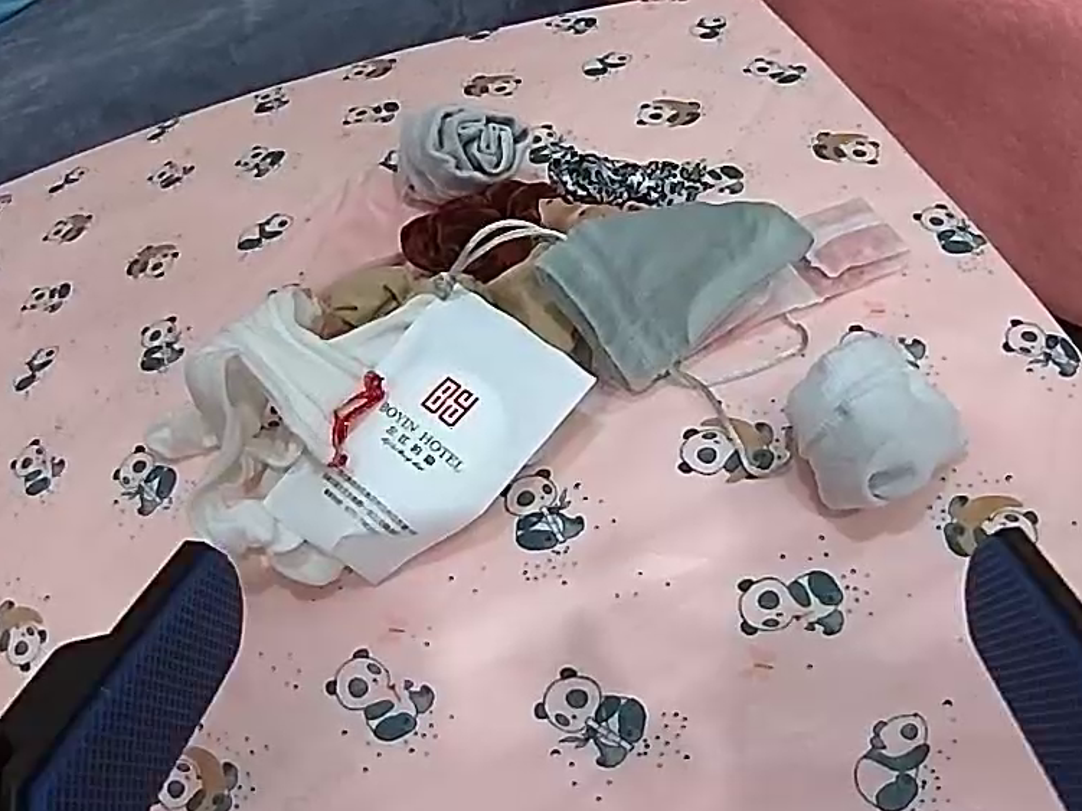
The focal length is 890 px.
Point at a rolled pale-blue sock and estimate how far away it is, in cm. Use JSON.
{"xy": [872, 422], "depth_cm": 27.3}
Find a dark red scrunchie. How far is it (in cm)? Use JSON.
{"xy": [447, 231], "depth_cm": 36.7}
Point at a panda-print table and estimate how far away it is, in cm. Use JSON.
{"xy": [441, 782], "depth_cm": 24.0}
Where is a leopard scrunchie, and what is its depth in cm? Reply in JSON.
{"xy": [628, 179], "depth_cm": 39.4}
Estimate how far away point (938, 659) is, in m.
0.25
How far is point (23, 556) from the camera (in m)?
0.31
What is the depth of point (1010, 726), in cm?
22.9
